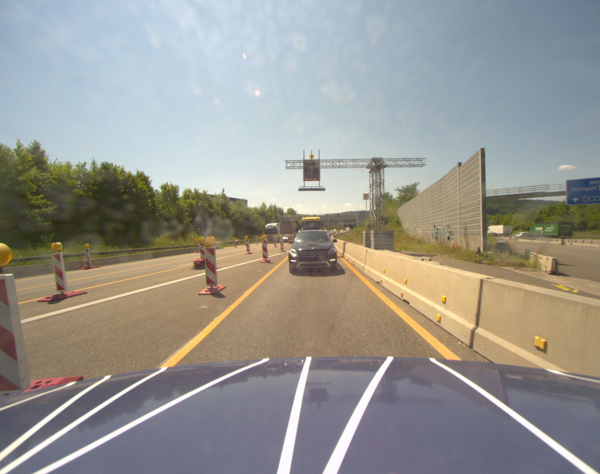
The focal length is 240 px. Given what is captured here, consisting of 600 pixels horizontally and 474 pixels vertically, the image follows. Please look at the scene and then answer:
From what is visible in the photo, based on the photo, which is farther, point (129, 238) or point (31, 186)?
point (129, 238)

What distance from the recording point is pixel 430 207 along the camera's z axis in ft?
79.3

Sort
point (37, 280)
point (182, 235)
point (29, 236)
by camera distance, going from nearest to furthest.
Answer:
point (37, 280) < point (29, 236) < point (182, 235)

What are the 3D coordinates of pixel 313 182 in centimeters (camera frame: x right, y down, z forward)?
(110, -417, 1844)

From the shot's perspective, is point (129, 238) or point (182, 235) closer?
point (129, 238)

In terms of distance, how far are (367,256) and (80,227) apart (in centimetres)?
3441

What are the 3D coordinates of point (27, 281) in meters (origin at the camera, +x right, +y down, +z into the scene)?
(-12.84, 2.11, 11.92)

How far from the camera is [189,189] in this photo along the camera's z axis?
171ft

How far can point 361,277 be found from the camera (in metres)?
8.80

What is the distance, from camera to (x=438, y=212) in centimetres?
2146

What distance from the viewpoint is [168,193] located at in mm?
43222

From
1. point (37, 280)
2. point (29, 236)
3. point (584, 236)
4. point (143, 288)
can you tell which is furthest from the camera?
point (584, 236)

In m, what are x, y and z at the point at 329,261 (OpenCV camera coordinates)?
(1.16, 0.97, 9.32)

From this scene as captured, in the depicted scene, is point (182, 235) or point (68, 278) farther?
point (182, 235)

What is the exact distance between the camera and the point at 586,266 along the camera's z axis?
1024 cm

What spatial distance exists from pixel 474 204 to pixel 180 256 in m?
23.4

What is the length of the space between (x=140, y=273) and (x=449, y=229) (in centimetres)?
2088

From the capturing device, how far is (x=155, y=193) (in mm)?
39609

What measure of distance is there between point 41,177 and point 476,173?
1569 inches

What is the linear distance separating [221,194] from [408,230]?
43636 mm

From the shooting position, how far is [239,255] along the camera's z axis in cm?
2042

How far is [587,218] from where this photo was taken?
200ft

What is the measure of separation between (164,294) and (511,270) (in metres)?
12.6
